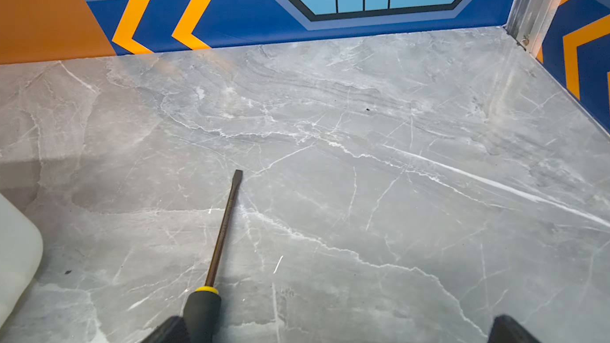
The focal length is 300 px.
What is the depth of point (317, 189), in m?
0.229
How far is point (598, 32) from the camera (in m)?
0.325
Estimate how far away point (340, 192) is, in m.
0.226
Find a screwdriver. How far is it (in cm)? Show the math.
Location: (202, 308)
Edges: (187, 299), (220, 304)
Size in pixels = √((220 − 187)² + (304 − 299)²) = 33 px
Actual size ≈ 1.8 cm
Distance = focal length × actual size ÷ size in pixels = 300 × 1.8 ÷ 33 = 16.4 cm
